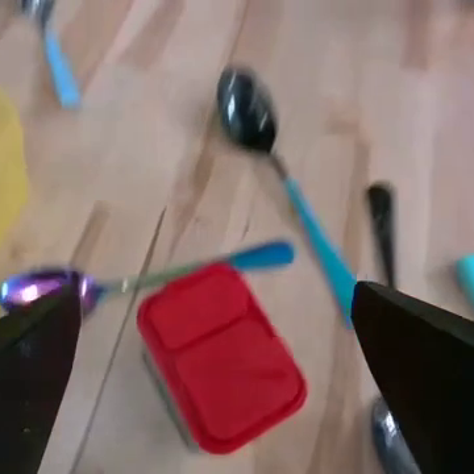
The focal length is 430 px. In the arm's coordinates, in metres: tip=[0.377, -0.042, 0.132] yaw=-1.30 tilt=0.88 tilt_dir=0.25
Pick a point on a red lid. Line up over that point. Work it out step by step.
Red lid: pixel (231, 373)
Going straight down, the gripper lands at: (209, 364)
Error right in the image ≈ 0.007 m
Error up in the image ≈ -0.003 m
Image right, in the arm's axes = (cos(yaw), sin(yaw)) = (cos(-1.30), sin(-1.30)) = (0.267, -0.964)
Image up, in the arm's axes = (-sin(yaw), cos(yaw)) = (0.964, 0.267)
Move = error right * image right + error up * image up = 0.007 * (0.267, -0.964) + (-0.003) * (0.964, 0.267) = (-0.001, -0.008) m
New position = tip + move = (0.377, -0.042) + (-0.001, -0.008) = (0.376, -0.050) m
Distance to move = sqrt((-0.001)^2 + (-0.008)^2) = 0.008 m
Lined up before the move (within 0.02 m)? 0.008 < 0.02, so yes
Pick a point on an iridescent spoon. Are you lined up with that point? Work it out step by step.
Iridescent spoon: pixel (28, 285)
Going straight down, the gripper lands at: (209, 364)
Error right in the image ≈ -0.095 m
Error up in the image ≈ 0.055 m
Image right, in the arm's axes = (cos(yaw), sin(yaw)) = (cos(-1.30), sin(-1.30)) = (0.267, -0.964)
Image up, in the arm's axes = (-sin(yaw), cos(yaw)) = (0.964, 0.267)
Move = error right * image right + error up * image up = -0.095 * (0.267, -0.964) + 0.055 * (0.964, 0.267) = (0.028, 0.106) m
New position = tip + move = (0.377, -0.042) + (0.028, 0.106) = (0.405, 0.064) m
Distance to move = sqrt(0.028^2 + 0.106^2) = 0.110 m
Lined up (within 0.02 m)? 0.110 >= 0.02, so no
